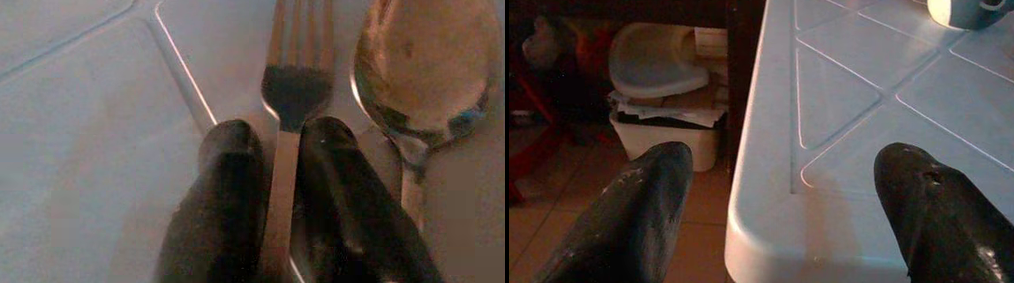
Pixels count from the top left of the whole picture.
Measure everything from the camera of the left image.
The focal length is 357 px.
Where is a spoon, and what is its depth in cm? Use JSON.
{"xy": [431, 54], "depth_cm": 9.9}
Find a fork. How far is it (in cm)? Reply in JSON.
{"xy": [295, 51], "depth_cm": 12.1}
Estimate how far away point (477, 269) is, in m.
0.08
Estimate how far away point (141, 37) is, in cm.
13.3
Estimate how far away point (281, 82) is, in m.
0.12
